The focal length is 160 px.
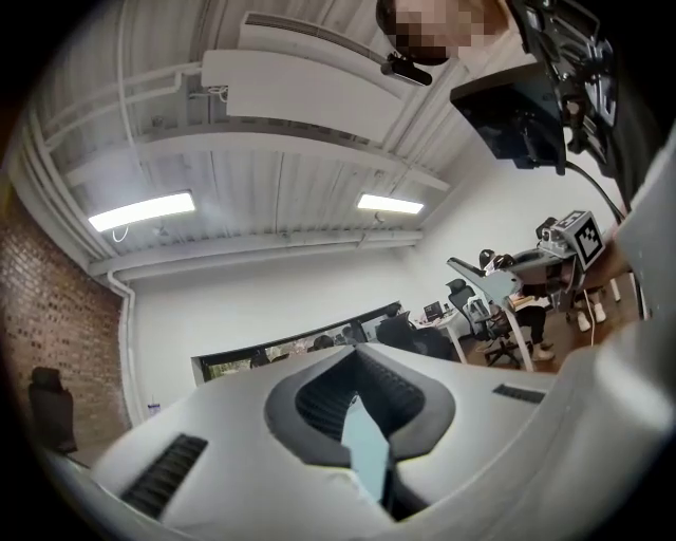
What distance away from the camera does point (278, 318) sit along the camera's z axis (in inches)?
81.41

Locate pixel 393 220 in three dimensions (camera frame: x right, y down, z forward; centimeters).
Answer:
(101.5, -93.8, 298.8)

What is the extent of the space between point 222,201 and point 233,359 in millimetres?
2010

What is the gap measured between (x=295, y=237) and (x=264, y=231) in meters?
0.646

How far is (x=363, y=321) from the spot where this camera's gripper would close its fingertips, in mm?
2722

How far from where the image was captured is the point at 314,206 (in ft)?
6.976

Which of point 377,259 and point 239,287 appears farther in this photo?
point 377,259

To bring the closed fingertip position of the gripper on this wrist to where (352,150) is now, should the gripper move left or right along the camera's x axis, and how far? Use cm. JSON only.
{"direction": "right", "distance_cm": 8.9}

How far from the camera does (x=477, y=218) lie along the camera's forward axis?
209.6 centimetres

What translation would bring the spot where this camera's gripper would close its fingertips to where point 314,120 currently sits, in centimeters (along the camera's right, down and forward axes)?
(-21.8, -117.5, 84.2)

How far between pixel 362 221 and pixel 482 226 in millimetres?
2057

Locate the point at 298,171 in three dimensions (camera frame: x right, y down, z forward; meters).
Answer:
(-0.482, -1.069, 1.581)

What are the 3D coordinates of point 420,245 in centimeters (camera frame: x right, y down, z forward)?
(164.1, -46.2, 310.0)

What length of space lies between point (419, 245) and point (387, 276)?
95.8 cm

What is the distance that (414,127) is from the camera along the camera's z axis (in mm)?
1426

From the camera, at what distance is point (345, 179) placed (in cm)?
188.7

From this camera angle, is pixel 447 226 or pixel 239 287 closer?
pixel 239 287

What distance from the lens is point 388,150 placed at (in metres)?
1.658

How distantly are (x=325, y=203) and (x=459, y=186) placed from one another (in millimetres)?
2308

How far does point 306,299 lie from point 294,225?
1.135 metres

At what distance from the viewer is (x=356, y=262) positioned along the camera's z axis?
3004mm

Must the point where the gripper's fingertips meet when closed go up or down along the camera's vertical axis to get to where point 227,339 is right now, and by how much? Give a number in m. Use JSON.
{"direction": "down", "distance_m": 0.864}

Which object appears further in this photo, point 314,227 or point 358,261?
point 358,261

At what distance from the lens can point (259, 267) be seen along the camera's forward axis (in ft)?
7.457

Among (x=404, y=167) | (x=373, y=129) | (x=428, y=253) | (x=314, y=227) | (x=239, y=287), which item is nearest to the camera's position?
(x=373, y=129)

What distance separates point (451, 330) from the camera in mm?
1706

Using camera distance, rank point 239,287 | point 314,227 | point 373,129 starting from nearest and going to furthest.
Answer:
point 373,129, point 239,287, point 314,227
